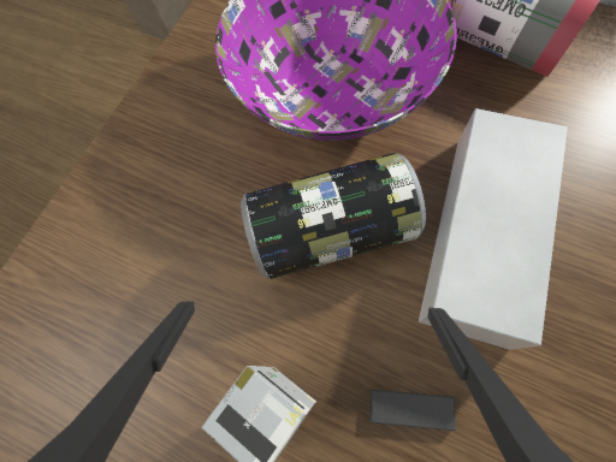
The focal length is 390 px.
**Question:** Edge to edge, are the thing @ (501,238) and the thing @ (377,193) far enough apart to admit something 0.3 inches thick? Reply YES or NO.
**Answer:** YES

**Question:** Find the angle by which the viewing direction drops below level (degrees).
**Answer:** around 70°

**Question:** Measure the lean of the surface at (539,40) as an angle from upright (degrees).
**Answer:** around 20°

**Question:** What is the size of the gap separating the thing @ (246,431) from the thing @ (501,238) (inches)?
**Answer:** around 3.7 inches

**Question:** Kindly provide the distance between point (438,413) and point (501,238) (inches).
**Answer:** around 4.9 inches

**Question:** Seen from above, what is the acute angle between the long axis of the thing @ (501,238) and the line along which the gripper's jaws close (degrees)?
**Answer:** around 74°

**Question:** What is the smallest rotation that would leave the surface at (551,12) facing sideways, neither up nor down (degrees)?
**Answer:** around 53°

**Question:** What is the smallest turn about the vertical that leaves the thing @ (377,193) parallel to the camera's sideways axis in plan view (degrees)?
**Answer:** around 15°

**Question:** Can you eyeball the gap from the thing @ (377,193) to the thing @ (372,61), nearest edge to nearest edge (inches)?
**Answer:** around 0.7 inches

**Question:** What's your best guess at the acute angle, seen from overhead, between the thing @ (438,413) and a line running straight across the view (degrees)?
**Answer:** around 5°

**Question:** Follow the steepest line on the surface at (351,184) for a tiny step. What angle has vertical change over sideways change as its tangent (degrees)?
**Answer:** around 10°

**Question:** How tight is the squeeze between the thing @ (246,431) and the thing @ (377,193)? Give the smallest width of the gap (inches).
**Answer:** around 2.4 inches

